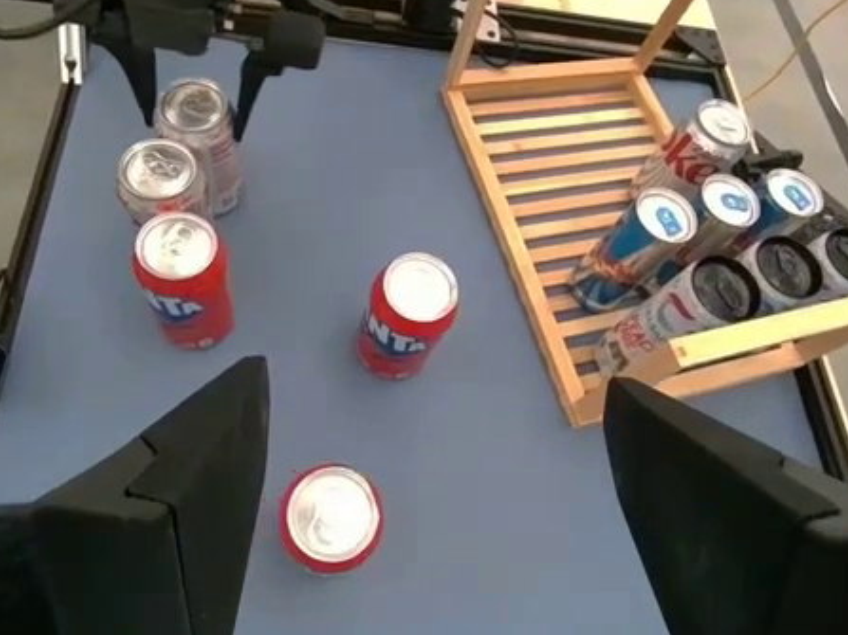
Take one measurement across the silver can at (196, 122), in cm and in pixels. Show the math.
Real span: about 10.6 cm
Opposite edges: (171, 86), (242, 188)
Span in the image = sqrt((242 - 171)^2 + (188 - 86)^2) = 124 px
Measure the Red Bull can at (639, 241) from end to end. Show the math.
Real span: about 13.5 cm
Opposite edges: (579, 302), (684, 197)
Span in the image = sqrt((684 - 579)^2 + (302 - 197)^2) = 148 px
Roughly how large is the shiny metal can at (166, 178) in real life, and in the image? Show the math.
Real span: about 5.8 cm
Opposite edges: (119, 185), (201, 174)
Span in the image = sqrt((201 - 119)^2 + (185 - 174)^2) = 83 px
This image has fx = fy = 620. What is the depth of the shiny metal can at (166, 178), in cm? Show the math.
Depth = focal length * real span / span in the image = 620 * 5.8 / 83 = 43.3 cm
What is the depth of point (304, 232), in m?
0.581
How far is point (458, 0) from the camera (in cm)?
69.4
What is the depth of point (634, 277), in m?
0.530
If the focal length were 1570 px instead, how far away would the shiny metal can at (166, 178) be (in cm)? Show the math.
Depth = focal length * real span / span in the image = 1570 * 5.8 / 83 = 109.7 cm
